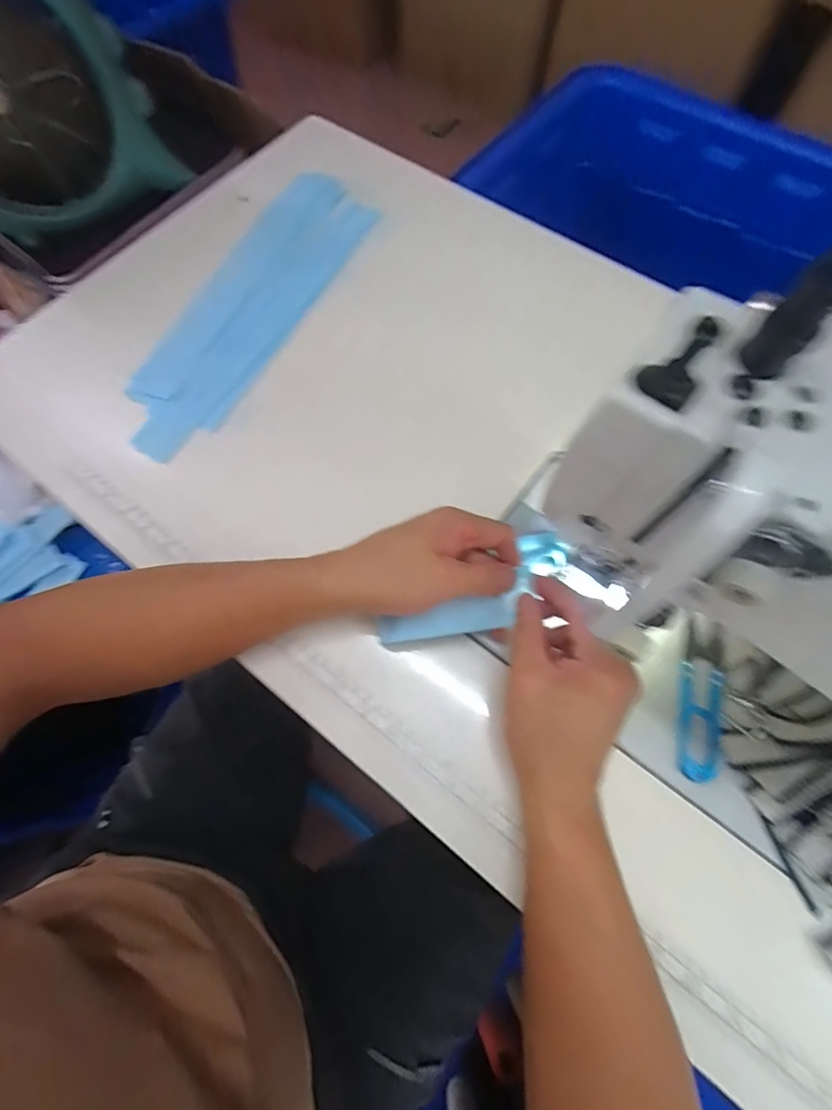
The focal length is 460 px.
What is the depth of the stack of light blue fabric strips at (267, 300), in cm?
46.3
